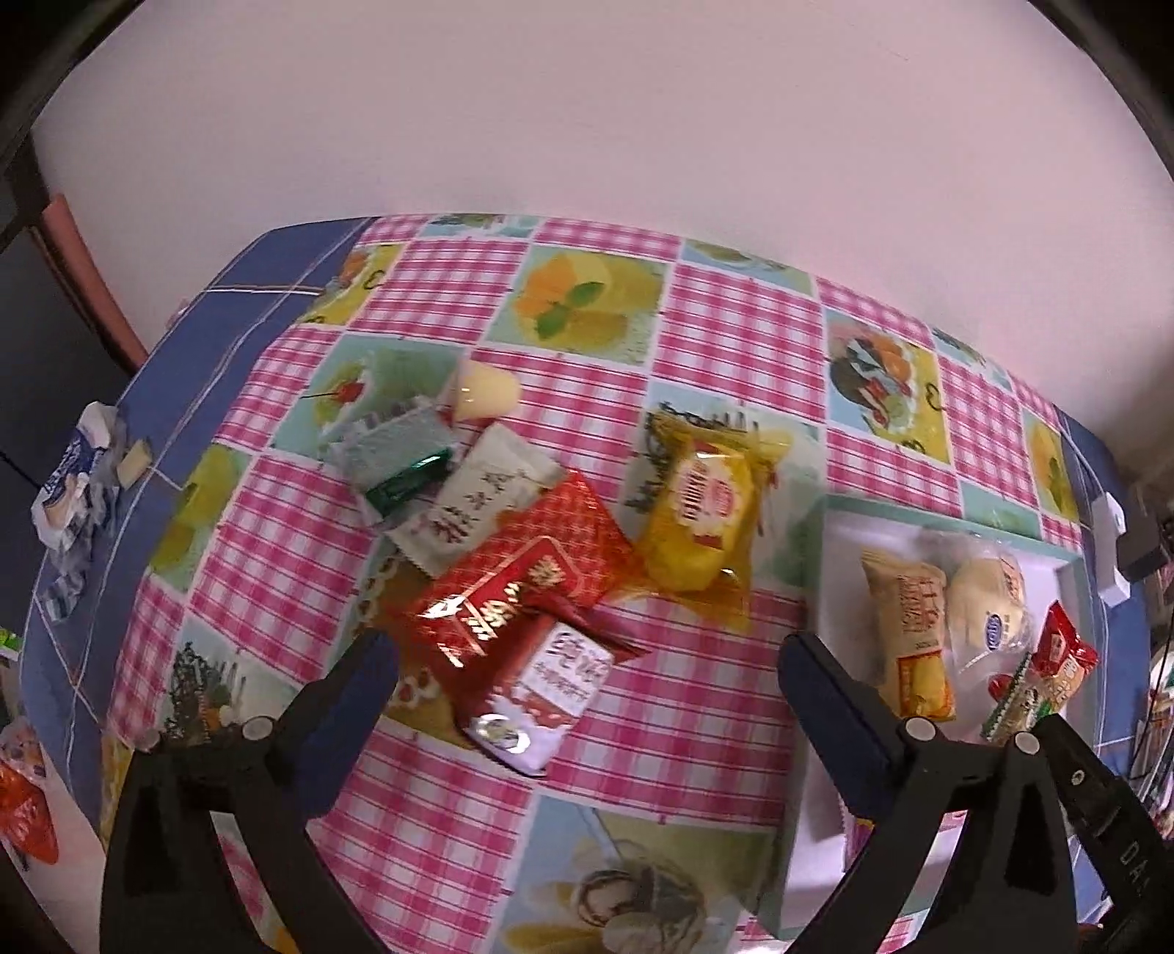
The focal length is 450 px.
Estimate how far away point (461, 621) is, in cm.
19.4
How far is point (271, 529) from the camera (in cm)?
23.6
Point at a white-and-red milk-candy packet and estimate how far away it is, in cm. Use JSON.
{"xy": [540, 698], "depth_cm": 17.4}
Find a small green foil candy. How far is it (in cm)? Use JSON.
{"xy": [408, 481], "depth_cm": 22.8}
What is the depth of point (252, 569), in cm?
22.3
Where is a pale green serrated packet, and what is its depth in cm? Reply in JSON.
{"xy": [389, 448], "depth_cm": 23.1}
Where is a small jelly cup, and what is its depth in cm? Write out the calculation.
Position in the image: (485, 393)
Opposite edges: (483, 420), (493, 365)
Apparent span = √((493 − 483)² + (420 − 365)²) = 56 px
True span ≈ 3.3 cm
Depth = focal length × true span ÷ apparent span = 450 × 3.3 ÷ 56 = 26.5 cm
